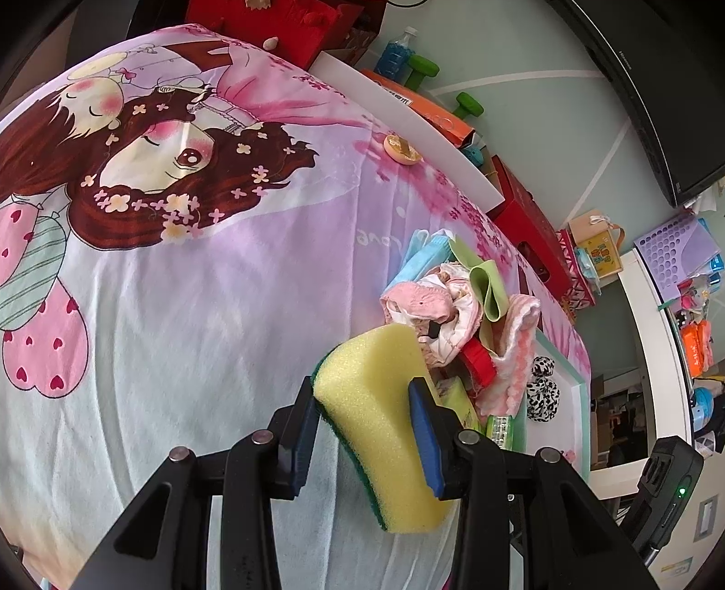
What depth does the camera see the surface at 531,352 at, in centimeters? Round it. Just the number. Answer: 20
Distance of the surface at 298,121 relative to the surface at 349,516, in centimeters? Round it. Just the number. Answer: 33
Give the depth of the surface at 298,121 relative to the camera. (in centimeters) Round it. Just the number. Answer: 25
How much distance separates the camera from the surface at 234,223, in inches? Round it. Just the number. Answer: 6
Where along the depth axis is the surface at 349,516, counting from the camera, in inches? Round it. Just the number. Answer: 5
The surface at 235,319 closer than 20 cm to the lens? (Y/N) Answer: Y.
